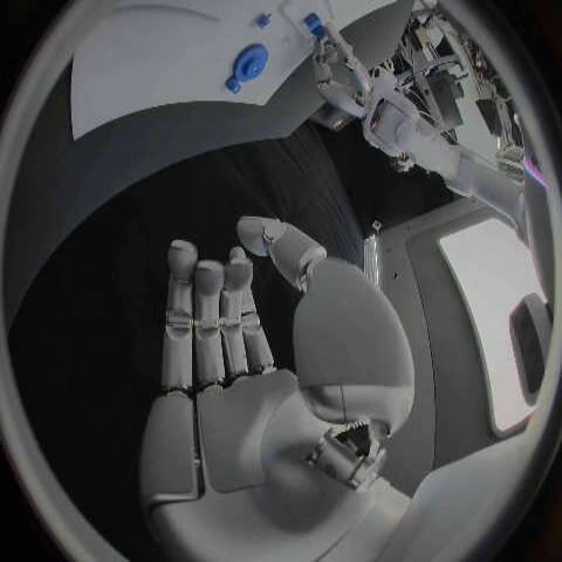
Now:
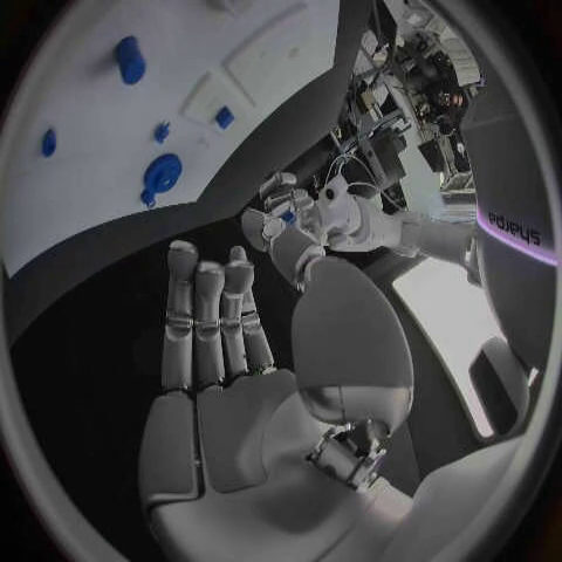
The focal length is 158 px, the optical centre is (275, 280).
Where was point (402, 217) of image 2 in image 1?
[460, 149]
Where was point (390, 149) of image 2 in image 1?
[447, 91]
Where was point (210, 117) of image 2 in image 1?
[300, 18]
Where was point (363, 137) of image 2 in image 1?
[419, 74]
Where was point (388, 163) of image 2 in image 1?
[445, 106]
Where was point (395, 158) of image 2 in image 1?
[452, 102]
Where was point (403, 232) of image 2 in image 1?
[460, 165]
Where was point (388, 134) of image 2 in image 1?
[445, 76]
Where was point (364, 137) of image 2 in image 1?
[420, 74]
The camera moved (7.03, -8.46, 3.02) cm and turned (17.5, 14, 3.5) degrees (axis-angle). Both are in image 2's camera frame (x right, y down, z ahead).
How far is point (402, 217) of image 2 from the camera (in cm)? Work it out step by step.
Match in image 1: (460, 149)
Lens distortion: too large to triangulate
Estimated depth ≈ 35.0 cm
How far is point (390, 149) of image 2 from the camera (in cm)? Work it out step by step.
Match in image 1: (447, 91)
Lens distortion: too large to triangulate
Estimated depth ≈ 86.1 cm
